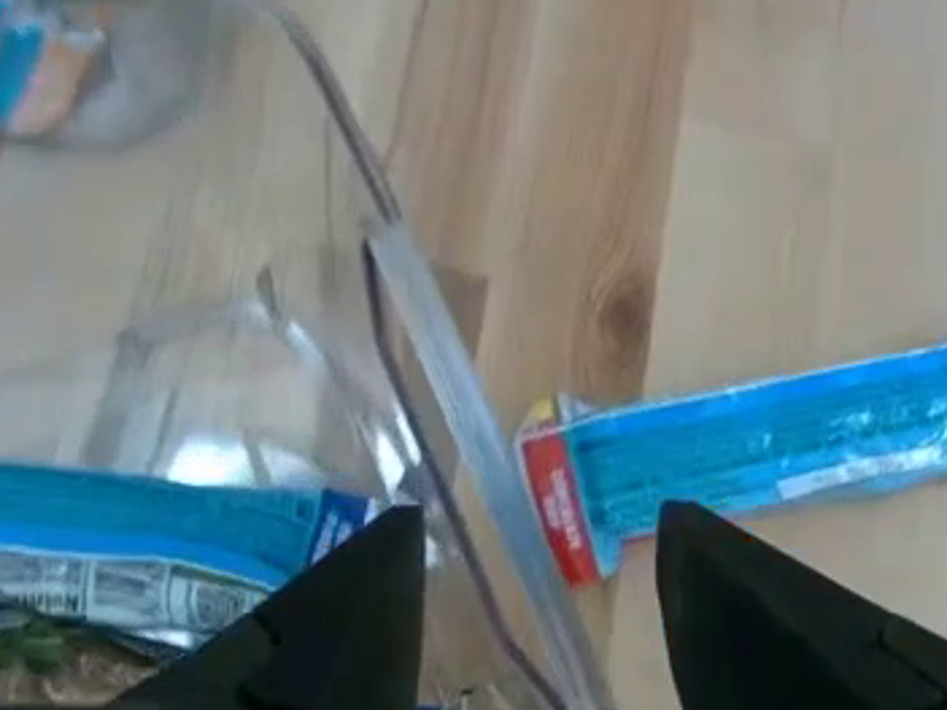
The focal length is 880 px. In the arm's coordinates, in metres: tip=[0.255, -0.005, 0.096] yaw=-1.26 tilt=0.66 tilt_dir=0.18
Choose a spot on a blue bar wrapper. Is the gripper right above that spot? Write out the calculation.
Blue bar wrapper: at (878, 425)
Going straight down, the gripper lands at: (469, 609)
Error right in the image ≈ 0.096 m
Error up in the image ≈ 0.042 m
Image right, in the arm's axes = (cos(yaw), sin(yaw)) = (cos(-1.26), sin(-1.26)) = (0.306, -0.952)
Image up, in the arm's axes = (-sin(yaw), cos(yaw)) = (0.952, 0.306)
Move = error right * image right + error up * image up = 0.096 * (0.306, -0.952) + 0.042 * (0.952, 0.306) = (0.069, -0.079) m
Goal = tip + move = (0.255, -0.005) + (0.069, -0.079) = (0.324, -0.084) m
Distance to move = sqrt(0.069^2 + (-0.079)^2) = 0.105 m
Lined up (within 0.02 m)? 0.105 >= 0.02, so no
